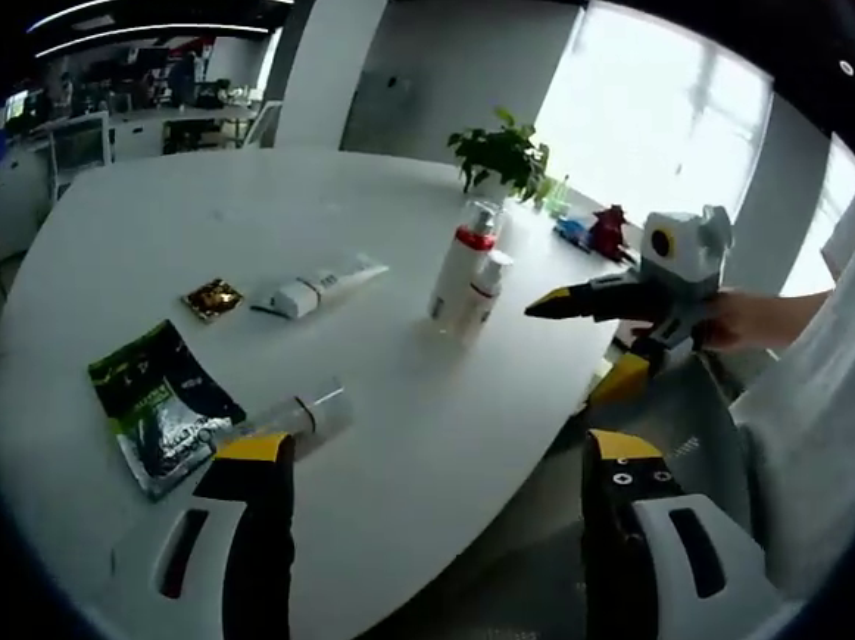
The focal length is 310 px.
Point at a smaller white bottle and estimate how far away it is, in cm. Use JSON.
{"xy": [483, 292], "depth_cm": 33.3}
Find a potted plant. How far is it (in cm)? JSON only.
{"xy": [502, 164], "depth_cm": 97.8}
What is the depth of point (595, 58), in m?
1.79
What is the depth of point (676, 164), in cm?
169.5
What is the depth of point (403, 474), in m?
0.22
